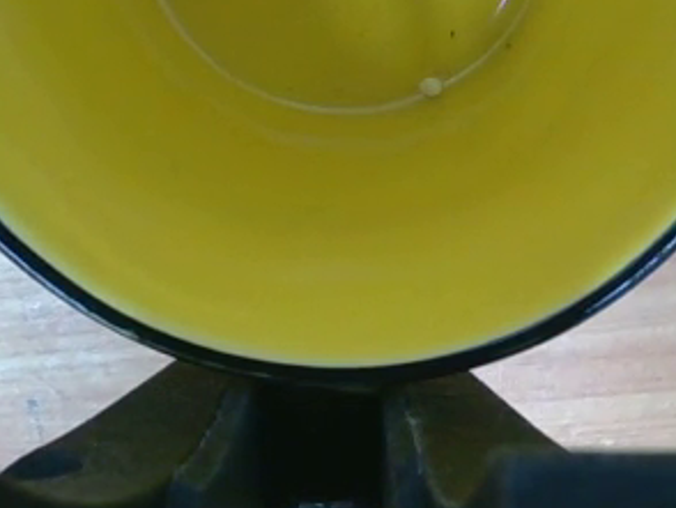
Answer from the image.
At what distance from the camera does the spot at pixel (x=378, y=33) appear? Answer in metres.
Approximately 0.141 metres.
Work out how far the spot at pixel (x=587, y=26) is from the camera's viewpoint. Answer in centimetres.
It's roughly 11.2 centimetres from the lens.
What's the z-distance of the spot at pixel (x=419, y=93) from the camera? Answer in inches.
Maybe 5.5 inches.
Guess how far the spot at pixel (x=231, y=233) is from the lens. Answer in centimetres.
The camera is 10.4 centimetres from the spot at pixel (x=231, y=233).
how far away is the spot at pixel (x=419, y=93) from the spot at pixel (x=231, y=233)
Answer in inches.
~1.9 inches
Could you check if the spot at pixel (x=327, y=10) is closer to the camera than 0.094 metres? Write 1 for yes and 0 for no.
0
